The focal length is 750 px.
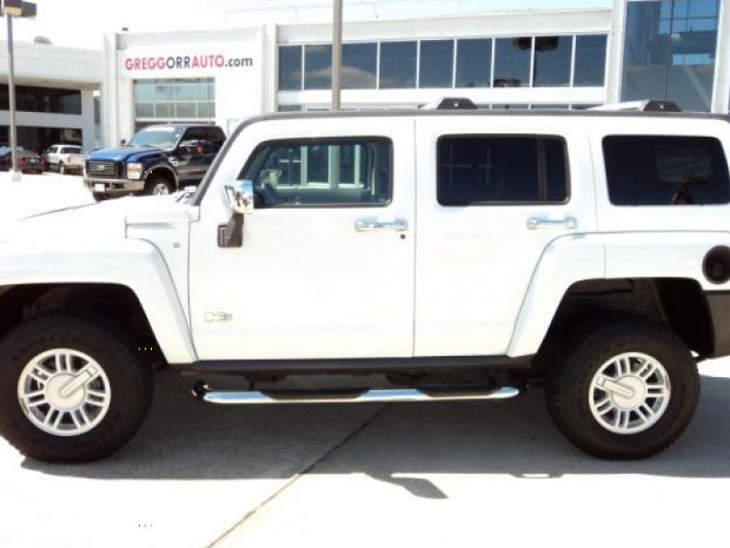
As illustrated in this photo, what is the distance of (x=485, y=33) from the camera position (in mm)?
26246

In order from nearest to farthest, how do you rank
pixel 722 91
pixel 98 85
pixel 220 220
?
1. pixel 220 220
2. pixel 722 91
3. pixel 98 85

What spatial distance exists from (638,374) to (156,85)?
110ft

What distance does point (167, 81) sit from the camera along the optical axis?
1338 inches

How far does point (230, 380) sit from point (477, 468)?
6.51 feet

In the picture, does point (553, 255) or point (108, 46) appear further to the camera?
point (108, 46)

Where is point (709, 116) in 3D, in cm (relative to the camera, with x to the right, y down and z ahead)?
(199, -91, 431)

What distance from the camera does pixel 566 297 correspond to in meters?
4.37

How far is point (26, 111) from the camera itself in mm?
59707

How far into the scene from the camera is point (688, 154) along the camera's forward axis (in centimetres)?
425

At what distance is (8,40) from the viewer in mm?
38920

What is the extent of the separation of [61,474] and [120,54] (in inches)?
1338

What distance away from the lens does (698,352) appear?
463cm

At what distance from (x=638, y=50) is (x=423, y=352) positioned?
58.8 feet

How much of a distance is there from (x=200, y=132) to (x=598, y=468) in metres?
15.9

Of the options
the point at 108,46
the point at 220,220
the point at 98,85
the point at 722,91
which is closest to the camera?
the point at 220,220

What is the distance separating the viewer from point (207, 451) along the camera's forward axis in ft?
14.3

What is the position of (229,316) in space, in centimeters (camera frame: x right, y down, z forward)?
(-73, 23, 403)

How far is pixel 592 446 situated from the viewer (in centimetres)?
422

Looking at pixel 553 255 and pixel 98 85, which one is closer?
pixel 553 255

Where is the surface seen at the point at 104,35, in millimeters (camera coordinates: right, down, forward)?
(-11910, -10855, 34503)

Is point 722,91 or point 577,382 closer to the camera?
point 577,382

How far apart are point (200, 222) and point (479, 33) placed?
2431cm
